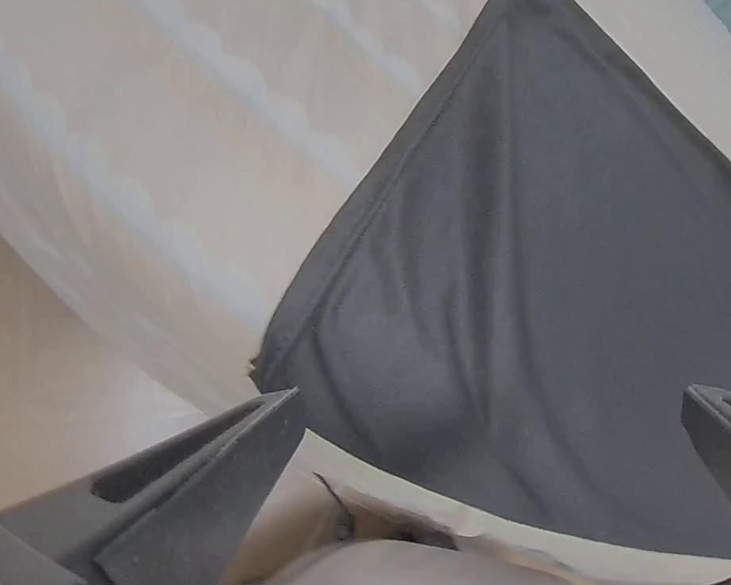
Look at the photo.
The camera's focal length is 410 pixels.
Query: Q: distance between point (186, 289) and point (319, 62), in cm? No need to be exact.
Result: 13 cm.
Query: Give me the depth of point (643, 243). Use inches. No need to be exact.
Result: 10 in.
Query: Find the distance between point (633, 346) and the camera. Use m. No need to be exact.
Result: 0.23 m.
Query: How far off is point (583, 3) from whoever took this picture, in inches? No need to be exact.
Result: 14 in.
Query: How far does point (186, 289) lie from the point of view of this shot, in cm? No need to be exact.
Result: 18 cm.
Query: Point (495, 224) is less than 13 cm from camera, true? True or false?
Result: False.
